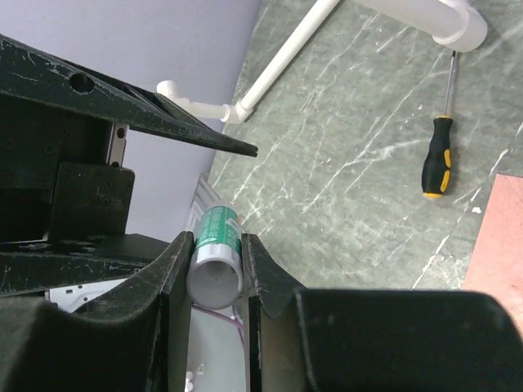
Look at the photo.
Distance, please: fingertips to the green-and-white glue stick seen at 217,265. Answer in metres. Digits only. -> 0.031
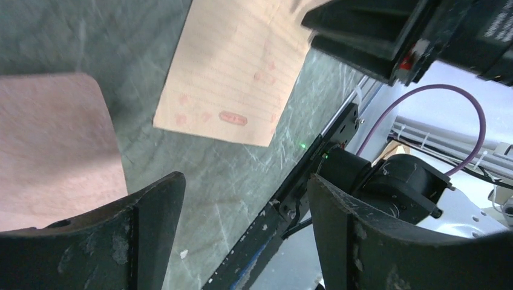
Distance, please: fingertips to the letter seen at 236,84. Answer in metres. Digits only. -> 0.094
